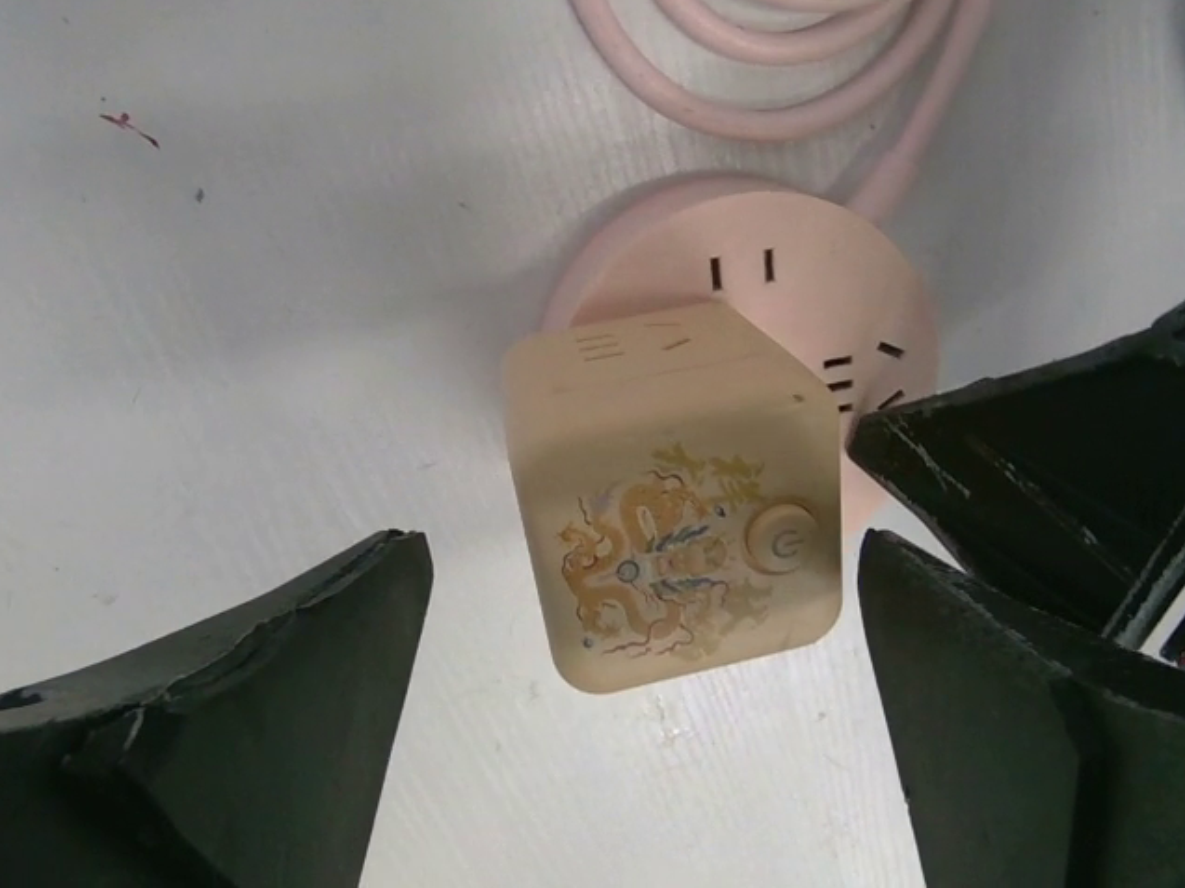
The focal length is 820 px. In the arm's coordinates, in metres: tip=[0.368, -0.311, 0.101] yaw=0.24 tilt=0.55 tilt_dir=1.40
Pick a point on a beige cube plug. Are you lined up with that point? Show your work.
Beige cube plug: at (676, 499)
Going straight down, the gripper lands at: (633, 545)
Offset right in the picture ~ 0.006 m
Offset up in the picture ~ 0.011 m
Picture right, in the arm's axes = (cos(yaw), sin(yaw)) = (cos(0.24), sin(0.24)) = (0.971, 0.238)
Picture up, in the arm's axes = (-sin(yaw), cos(yaw)) = (-0.238, 0.971)
Move = offset right * picture right + offset up * picture up = 0.006 * (0.971, 0.238) + 0.011 * (-0.238, 0.971) = (0.003, 0.012) m
New position = tip + move = (0.368, -0.311) + (0.003, 0.012) = (0.371, -0.299) m
Length of the move = sqrt(0.003**2 + 0.012**2) = 0.012 m
Lined up (within 0.02 m)? 0.012 < 0.02, so yes
